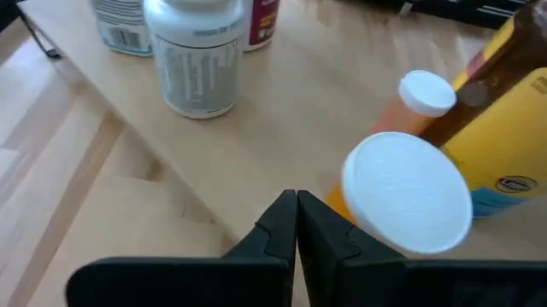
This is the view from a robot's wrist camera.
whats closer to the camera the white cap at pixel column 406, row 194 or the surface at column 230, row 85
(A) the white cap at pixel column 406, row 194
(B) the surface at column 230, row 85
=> A
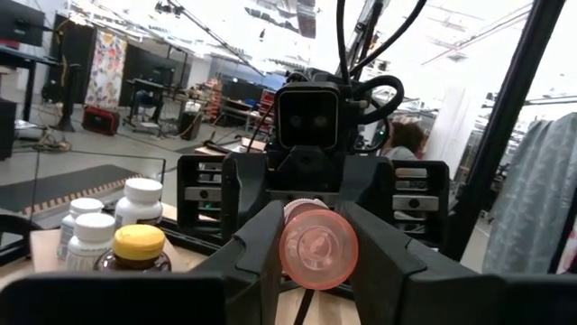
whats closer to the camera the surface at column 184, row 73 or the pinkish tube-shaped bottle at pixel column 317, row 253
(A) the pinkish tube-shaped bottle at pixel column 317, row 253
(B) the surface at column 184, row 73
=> A
